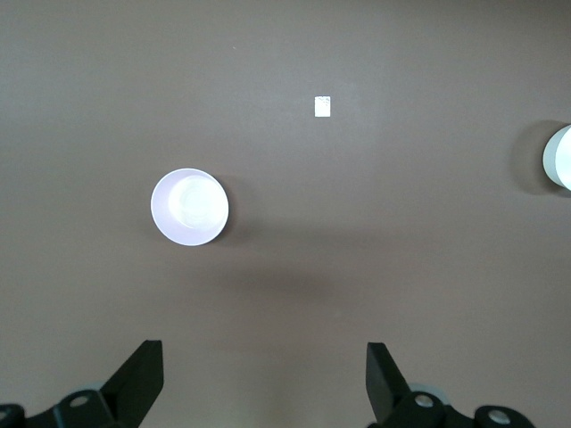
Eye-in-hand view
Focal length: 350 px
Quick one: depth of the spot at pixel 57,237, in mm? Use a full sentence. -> Seen from the camera, the spot at pixel 57,237 lies at a depth of 584 mm.
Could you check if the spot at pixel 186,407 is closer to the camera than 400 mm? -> no
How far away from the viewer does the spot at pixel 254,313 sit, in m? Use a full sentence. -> Looking through the camera, the spot at pixel 254,313 is about 0.604 m away.
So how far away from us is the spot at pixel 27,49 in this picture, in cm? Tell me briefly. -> The depth of the spot at pixel 27,49 is 53.1 cm.
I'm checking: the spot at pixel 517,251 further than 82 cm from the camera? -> no
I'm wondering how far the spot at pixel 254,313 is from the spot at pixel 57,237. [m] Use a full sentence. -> The real-world distance between the spot at pixel 57,237 and the spot at pixel 254,313 is approximately 0.361 m.
